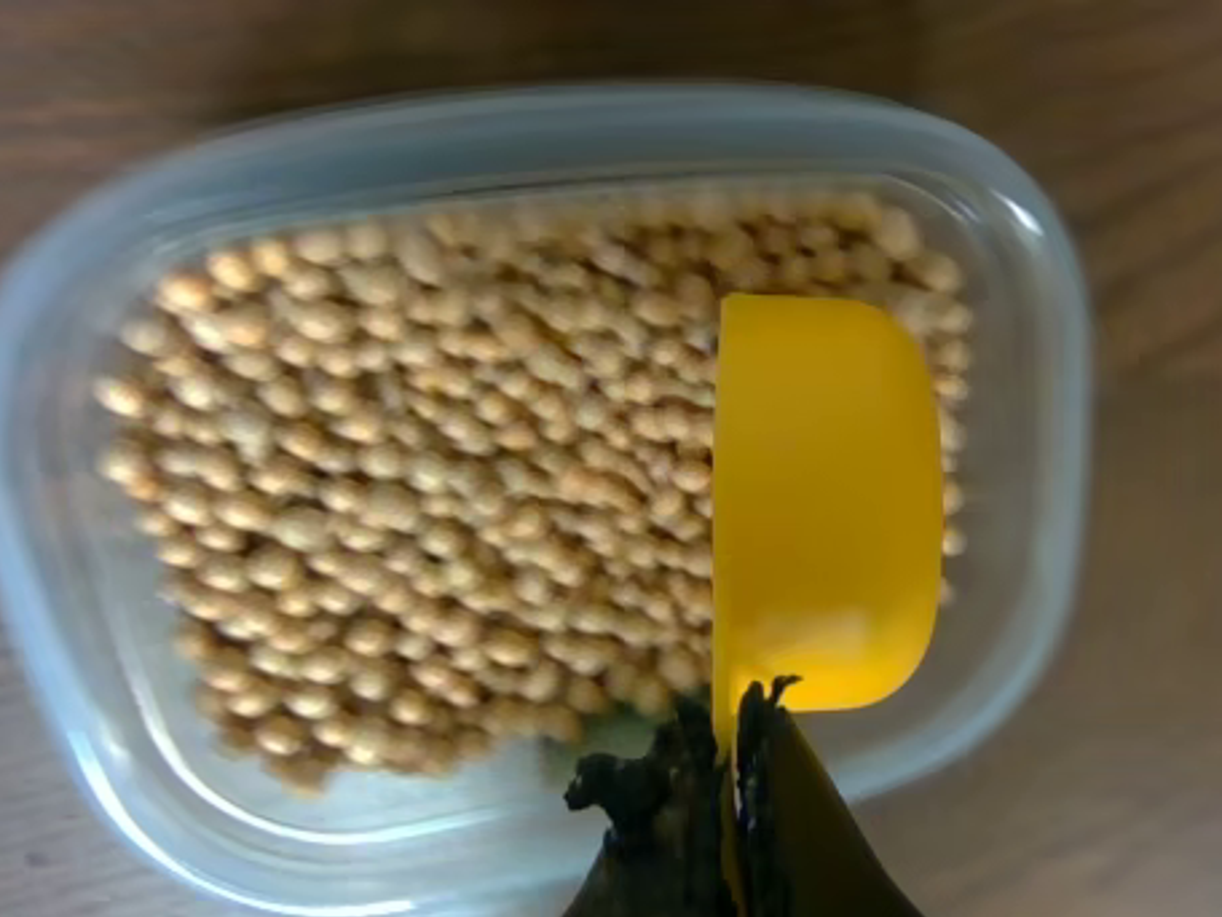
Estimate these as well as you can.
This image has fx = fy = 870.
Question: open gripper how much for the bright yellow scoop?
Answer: Best guess: 3.1 cm.

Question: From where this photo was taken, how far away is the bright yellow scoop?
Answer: Roughly 11.2 cm from the viewpoint.

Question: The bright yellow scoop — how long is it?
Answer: It measures roughly 5.7 cm.

